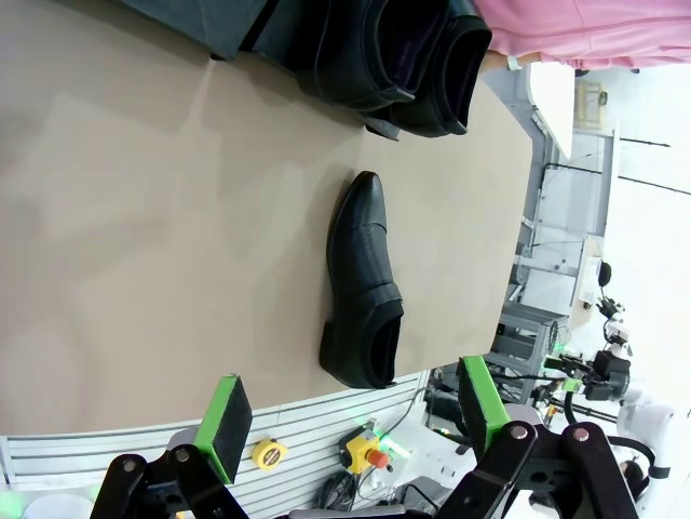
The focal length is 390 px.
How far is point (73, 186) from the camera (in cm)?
25.9
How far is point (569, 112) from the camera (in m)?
1.322
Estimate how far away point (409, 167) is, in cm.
57.9
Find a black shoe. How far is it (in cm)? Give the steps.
Location: (361, 335)
Edge pixels: (357, 387), (372, 173)
Size in pixels = sqrt((372 - 357)^2 + (387 - 173)^2) = 215 px
Physical size ≈ 26.9 cm
Depth = focal length * physical size / size in pixels = 390 * 26.9 / 215 = 48.8 cm
